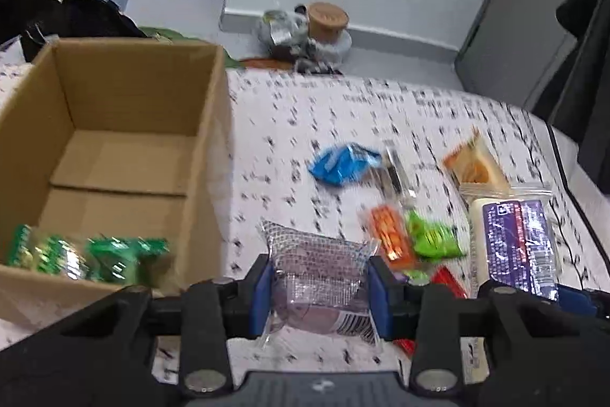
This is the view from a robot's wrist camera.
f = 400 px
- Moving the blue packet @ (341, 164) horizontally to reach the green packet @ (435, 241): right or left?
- right
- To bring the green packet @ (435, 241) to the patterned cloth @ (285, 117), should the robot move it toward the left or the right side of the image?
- left
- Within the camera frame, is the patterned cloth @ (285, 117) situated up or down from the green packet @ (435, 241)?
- up
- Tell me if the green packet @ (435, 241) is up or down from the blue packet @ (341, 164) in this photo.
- down
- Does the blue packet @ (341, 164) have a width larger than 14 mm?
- yes
